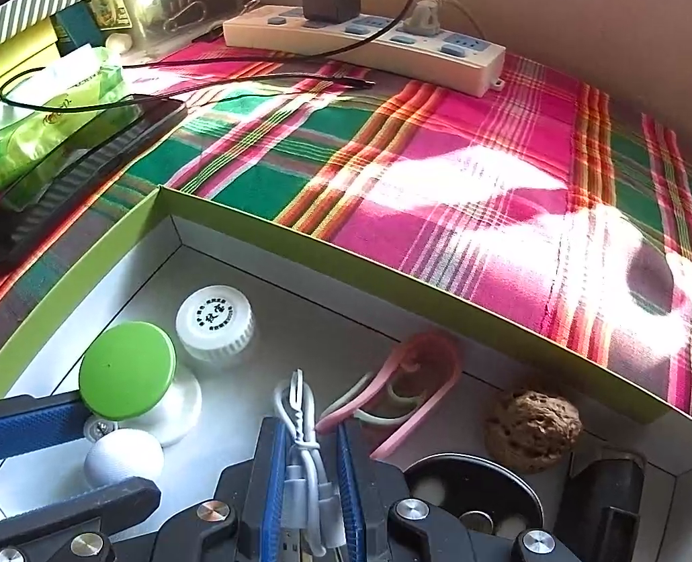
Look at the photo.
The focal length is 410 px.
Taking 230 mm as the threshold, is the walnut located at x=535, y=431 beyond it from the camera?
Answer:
no
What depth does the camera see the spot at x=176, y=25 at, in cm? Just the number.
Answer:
40.1
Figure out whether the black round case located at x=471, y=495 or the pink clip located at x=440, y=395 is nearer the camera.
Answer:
black round case
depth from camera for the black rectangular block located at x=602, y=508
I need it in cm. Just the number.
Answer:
9.0
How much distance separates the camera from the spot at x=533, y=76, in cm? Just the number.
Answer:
31.8
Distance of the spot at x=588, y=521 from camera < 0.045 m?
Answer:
no
